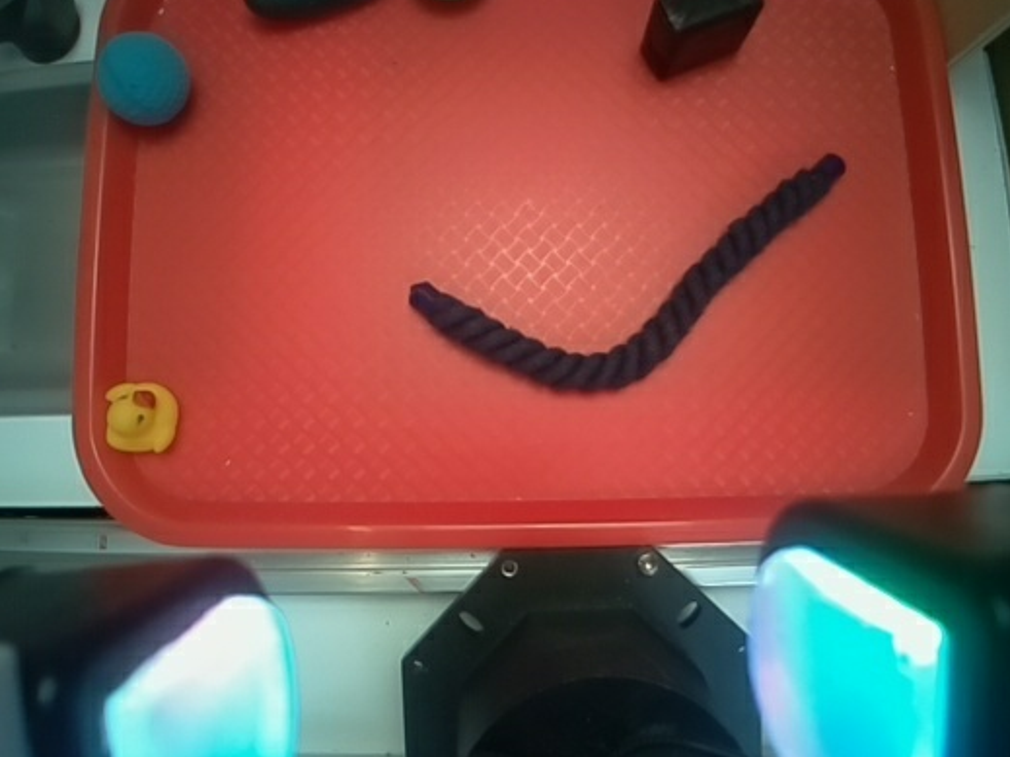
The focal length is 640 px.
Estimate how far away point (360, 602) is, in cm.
28.5
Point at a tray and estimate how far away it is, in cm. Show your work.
Location: (520, 477)
Opposite edges: (82, 231), (962, 221)
Span in the image = sqrt((962 - 82)^2 + (231 - 221)^2) = 880 px
Physical span ≈ 40.7 cm
Distance = focal length * physical span / span in the image = 640 * 40.7 / 880 = 29.6 cm
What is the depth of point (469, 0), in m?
0.309
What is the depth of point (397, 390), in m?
0.292
